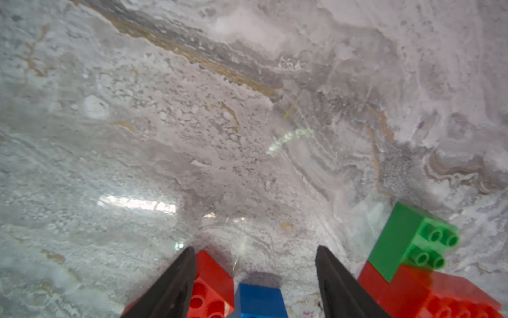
Q: lateral offset of the blue brick at (259, 298) from the end effector's fingertips.

Right 0.3 centimetres.

Vertical misalignment, gripper frame, to the blue brick at (259, 298): how much and which way?
Options: up 4.4 centimetres | down 4.4 centimetres

down 4.4 centimetres

